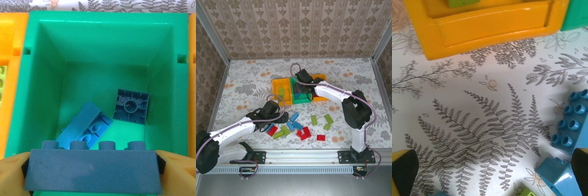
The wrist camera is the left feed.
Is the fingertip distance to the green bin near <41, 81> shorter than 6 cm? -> No.
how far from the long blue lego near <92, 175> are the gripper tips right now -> Roughly 2.5 cm.
